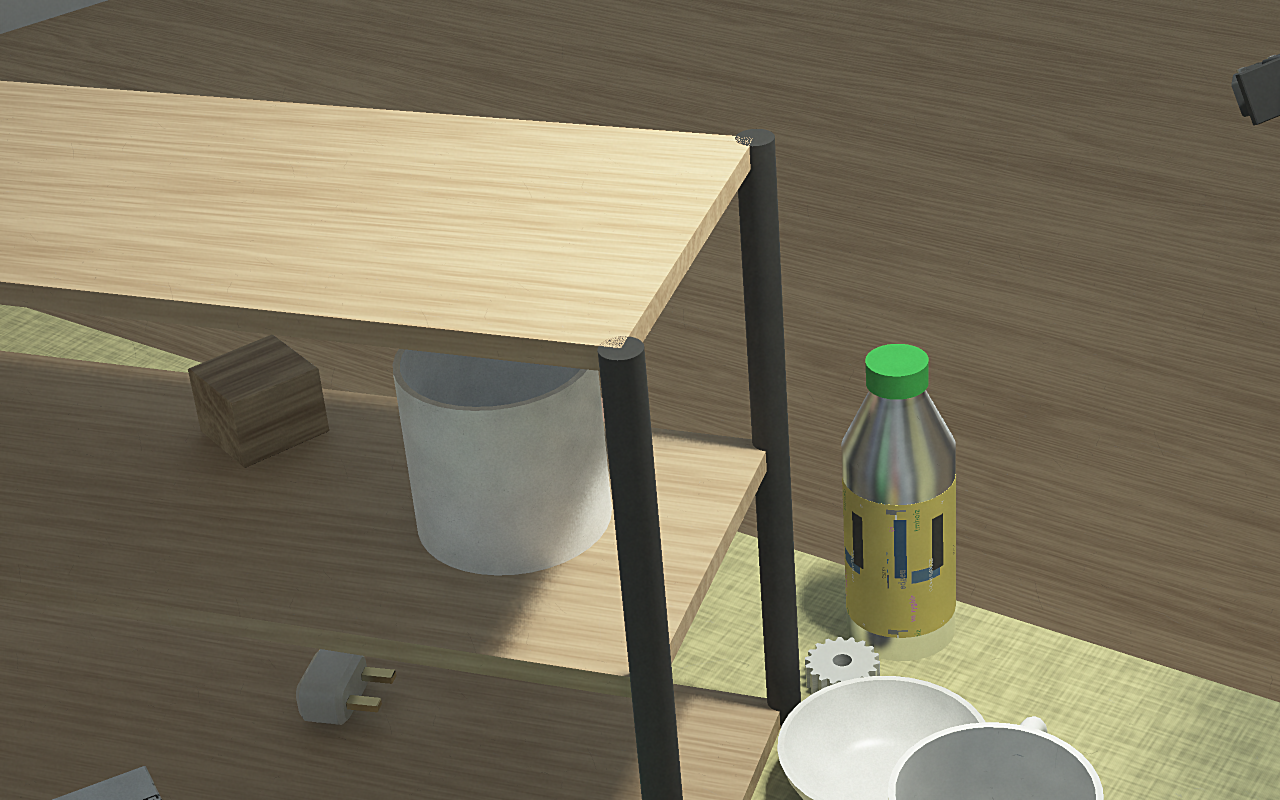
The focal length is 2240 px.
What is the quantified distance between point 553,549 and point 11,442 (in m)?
0.292

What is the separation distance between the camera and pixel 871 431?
1.075 m

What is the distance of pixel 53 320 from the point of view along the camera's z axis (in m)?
1.500

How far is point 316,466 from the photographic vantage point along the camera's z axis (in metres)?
1.026

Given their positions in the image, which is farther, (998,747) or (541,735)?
(541,735)

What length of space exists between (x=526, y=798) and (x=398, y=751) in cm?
7.5

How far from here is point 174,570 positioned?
0.964 metres

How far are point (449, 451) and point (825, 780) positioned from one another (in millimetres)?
267

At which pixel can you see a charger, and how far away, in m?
(338,687), 1.094 m

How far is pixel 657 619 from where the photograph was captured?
0.853 m

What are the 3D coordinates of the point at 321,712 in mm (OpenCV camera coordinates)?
(-156, 153, 1097)

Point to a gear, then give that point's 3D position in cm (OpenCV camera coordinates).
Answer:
(839,663), at (10.0, 13.2, 112.2)

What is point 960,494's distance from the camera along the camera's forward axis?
2329 millimetres

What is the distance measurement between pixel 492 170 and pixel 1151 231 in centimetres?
198.0

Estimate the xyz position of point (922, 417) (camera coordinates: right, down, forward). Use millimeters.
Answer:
(135, 8, 1071)

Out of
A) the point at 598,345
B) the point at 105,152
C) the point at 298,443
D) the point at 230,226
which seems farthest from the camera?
the point at 298,443

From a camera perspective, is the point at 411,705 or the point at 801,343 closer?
the point at 411,705

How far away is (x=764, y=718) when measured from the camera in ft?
3.562

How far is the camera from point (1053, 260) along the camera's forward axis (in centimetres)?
273.3
